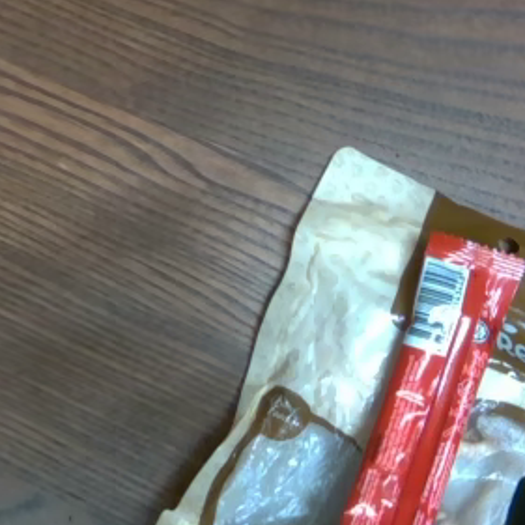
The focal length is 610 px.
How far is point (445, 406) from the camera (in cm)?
21.1
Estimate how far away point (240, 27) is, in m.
0.257
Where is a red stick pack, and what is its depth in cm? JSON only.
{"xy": [471, 275], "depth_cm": 21.4}
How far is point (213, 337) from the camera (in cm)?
25.6
